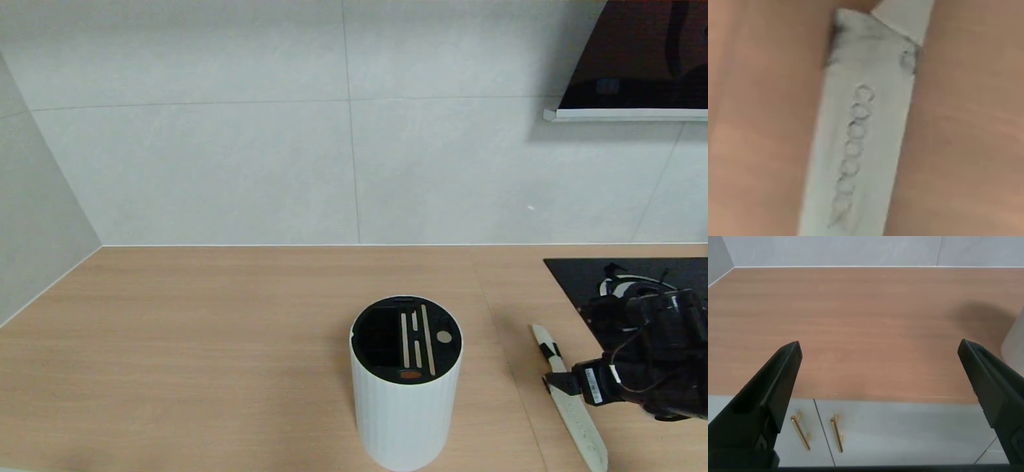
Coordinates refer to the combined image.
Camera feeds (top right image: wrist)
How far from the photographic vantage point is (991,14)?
0.249m

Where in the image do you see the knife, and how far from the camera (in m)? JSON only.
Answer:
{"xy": [866, 143], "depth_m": 0.228}

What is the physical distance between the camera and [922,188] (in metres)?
0.244

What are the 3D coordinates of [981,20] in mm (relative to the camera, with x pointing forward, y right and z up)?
(248, 61, 52)

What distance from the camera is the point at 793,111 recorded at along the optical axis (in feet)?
0.775

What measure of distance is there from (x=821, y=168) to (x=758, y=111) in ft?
0.146

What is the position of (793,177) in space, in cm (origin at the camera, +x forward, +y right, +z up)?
(23.6, -3.7, -3.0)

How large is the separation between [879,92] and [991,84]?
0.062 meters

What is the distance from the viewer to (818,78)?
23.8cm

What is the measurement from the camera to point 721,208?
0.761 ft

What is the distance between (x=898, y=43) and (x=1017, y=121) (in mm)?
75

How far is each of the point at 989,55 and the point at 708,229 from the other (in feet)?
0.554

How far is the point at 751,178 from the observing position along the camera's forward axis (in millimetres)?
234

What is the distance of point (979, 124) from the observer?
24.7 cm

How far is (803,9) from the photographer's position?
0.237 m
